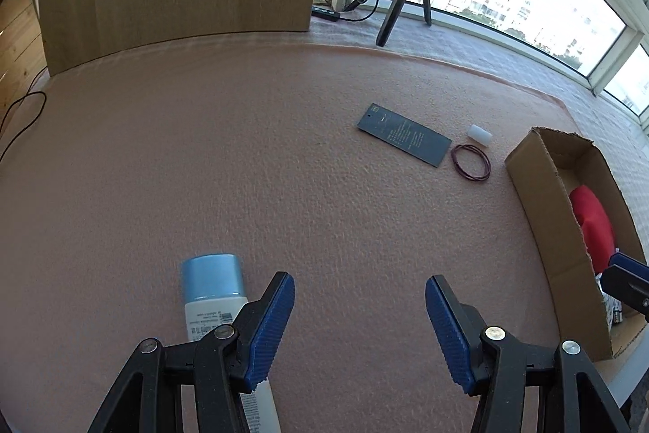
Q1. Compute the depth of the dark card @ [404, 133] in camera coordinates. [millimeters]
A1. Around 280 mm

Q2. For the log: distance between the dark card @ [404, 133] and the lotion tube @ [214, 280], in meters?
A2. Around 0.224 m

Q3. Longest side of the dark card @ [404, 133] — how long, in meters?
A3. Around 0.096 m

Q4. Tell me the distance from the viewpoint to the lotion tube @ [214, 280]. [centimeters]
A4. Around 15.0 cm

